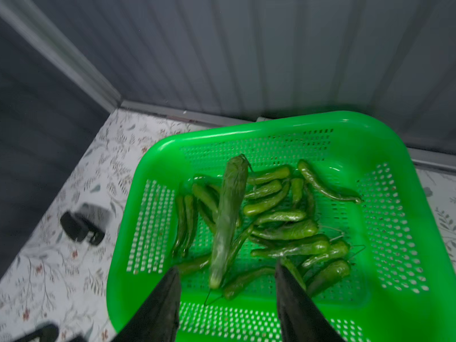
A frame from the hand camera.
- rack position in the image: Rack not found.
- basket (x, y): [261, 125]
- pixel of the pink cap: Can't see any pink cap.
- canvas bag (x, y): Not visible.
